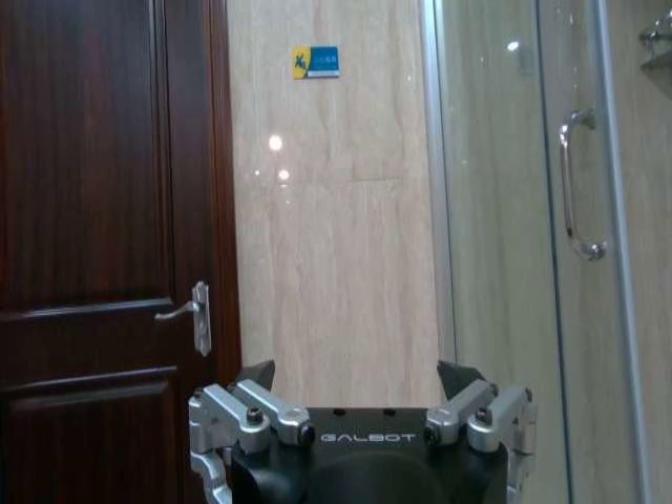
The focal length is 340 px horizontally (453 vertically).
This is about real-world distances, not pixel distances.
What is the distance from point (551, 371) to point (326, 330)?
501 millimetres

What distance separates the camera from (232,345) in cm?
82.4

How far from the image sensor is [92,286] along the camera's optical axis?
90.3cm

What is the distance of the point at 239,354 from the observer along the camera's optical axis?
0.829 metres

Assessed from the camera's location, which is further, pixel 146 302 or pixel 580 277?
pixel 146 302

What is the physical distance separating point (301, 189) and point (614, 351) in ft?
2.214

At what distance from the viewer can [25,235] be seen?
2.915 feet

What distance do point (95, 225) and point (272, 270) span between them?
0.500 meters

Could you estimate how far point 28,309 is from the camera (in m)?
0.881

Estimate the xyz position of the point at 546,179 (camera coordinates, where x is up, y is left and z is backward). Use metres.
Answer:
(0.092, -0.326, -0.535)

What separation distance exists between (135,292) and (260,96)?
52.0 centimetres

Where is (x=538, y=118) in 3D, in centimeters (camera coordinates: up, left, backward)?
(16.9, -32.2, -54.9)

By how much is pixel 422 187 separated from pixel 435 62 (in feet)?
0.846

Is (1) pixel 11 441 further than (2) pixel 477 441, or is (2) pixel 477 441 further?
(1) pixel 11 441

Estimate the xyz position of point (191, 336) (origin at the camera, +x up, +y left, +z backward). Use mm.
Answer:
(-163, 404, -923)

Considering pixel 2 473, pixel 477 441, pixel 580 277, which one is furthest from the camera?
pixel 2 473

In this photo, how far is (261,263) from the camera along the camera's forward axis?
33.94 inches

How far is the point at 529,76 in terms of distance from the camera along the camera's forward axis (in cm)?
56.3

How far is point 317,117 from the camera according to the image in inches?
35.38

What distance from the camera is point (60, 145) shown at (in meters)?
0.910

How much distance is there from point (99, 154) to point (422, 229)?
35.15 inches

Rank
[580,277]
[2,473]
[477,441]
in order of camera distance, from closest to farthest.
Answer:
1. [477,441]
2. [580,277]
3. [2,473]

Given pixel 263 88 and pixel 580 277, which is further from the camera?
pixel 263 88
